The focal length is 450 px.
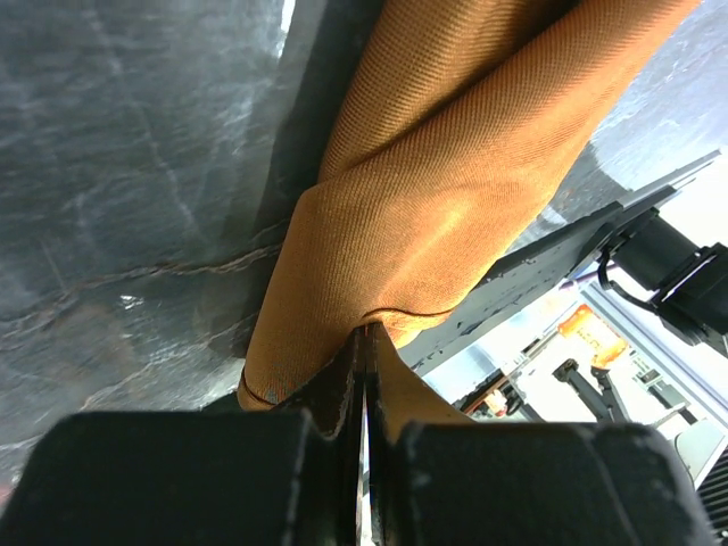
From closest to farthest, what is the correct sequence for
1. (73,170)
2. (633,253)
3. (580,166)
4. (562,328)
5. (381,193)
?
1. (73,170)
2. (381,193)
3. (580,166)
4. (633,253)
5. (562,328)

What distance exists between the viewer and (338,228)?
0.091 metres

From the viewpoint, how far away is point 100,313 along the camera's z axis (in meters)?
0.076

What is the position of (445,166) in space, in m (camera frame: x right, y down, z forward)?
(0.015, -0.022, 0.091)

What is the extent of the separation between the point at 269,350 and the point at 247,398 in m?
0.023

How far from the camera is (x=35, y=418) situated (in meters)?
0.086

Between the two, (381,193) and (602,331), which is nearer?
(381,193)

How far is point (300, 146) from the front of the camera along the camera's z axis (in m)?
0.077

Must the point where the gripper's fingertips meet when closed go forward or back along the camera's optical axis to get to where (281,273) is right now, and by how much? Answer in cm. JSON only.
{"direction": "back", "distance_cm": 5.0}

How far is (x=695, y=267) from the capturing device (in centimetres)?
41.1

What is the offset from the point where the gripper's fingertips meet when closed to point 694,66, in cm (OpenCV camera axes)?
(14.8, -11.3, 5.0)

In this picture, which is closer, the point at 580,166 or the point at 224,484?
the point at 224,484

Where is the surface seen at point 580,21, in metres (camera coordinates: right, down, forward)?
(0.040, -0.049, 0.084)

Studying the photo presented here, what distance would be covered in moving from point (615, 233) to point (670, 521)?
450mm

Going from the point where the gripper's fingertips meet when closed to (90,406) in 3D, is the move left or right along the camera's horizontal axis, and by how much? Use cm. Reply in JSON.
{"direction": "left", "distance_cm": 5.9}

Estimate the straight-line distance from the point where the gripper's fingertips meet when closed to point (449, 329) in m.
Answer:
0.141

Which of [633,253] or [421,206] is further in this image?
[633,253]

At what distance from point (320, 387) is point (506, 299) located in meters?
0.268

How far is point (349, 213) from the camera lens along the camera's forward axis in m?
0.089

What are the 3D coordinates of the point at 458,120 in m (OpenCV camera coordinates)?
(0.017, -0.030, 0.087)

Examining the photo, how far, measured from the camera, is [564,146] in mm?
116

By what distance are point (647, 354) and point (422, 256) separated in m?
0.824

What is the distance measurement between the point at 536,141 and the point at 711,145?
1.661ft

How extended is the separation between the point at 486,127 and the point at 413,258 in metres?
0.038

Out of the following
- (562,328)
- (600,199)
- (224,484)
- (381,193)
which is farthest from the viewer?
(562,328)

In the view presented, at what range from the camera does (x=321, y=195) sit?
0.087 metres

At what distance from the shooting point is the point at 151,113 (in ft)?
0.182
